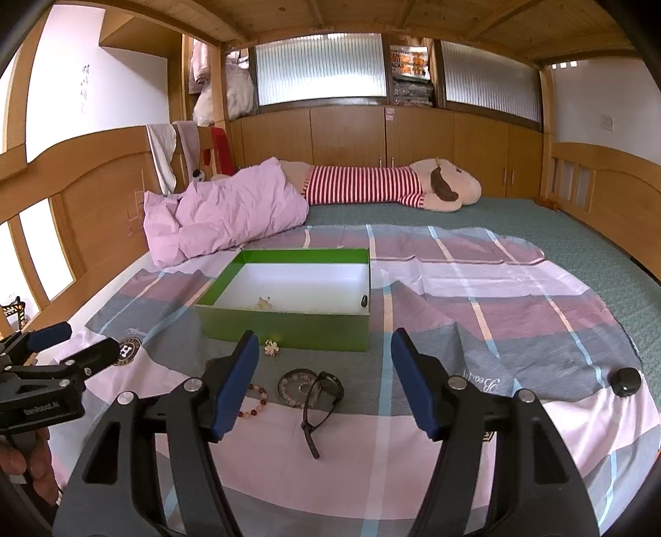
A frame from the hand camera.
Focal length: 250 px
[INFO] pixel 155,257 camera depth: 0.623 metres.
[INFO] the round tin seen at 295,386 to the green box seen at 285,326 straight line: 0.087 metres.
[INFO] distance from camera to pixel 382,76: 1.052 metres.
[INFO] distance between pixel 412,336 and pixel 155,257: 0.698 metres.
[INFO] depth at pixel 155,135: 0.651 metres.
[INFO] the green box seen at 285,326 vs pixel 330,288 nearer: The green box seen at 285,326.
